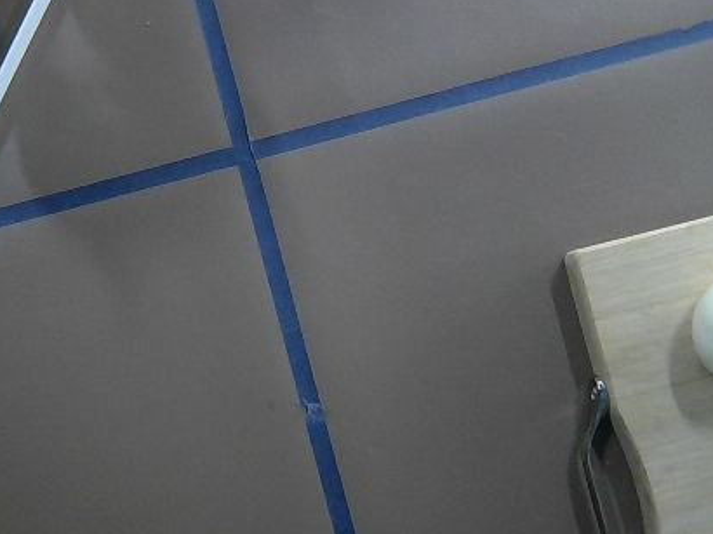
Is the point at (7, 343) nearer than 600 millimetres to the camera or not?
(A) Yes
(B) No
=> A
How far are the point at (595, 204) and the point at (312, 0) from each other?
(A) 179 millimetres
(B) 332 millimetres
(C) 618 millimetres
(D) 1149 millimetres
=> A
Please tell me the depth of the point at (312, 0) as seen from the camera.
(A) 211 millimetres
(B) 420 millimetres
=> B
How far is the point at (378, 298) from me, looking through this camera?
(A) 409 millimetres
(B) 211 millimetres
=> A
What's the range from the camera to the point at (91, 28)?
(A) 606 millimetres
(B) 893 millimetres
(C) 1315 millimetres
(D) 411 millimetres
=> D
